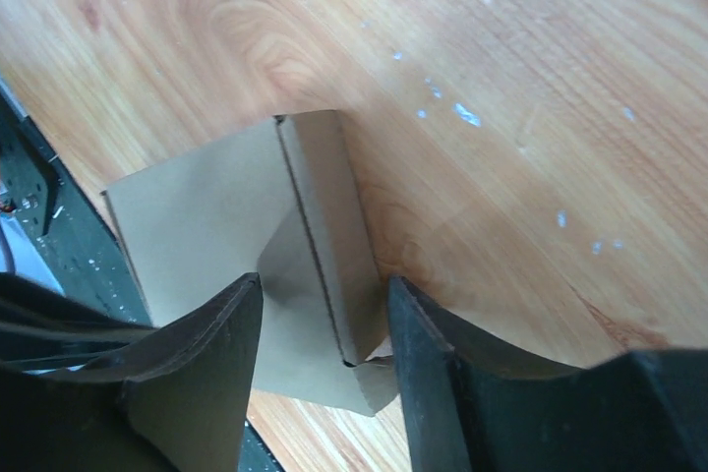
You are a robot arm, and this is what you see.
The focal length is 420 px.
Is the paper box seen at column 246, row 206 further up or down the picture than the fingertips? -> Up
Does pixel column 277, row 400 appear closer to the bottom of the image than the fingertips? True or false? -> True
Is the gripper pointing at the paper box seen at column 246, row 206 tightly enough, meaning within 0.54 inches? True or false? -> False
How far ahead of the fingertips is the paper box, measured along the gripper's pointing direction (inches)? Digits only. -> 0.7
